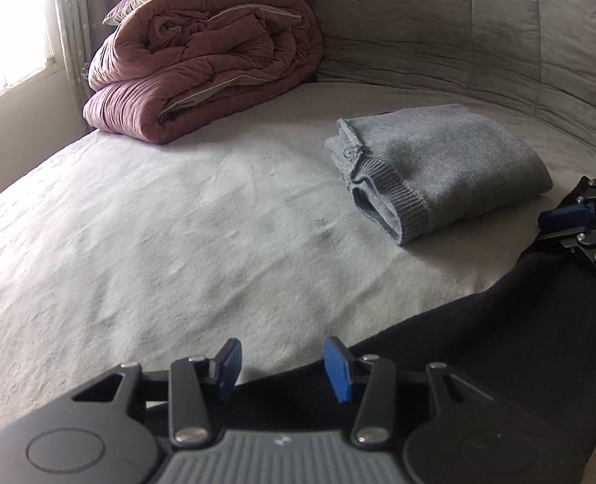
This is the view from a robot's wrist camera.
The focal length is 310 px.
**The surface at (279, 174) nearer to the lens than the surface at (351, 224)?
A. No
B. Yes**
A

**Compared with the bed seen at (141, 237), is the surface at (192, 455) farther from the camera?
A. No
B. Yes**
A

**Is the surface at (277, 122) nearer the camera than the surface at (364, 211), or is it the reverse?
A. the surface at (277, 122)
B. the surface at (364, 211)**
B

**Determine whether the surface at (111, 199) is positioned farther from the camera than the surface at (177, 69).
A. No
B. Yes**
A

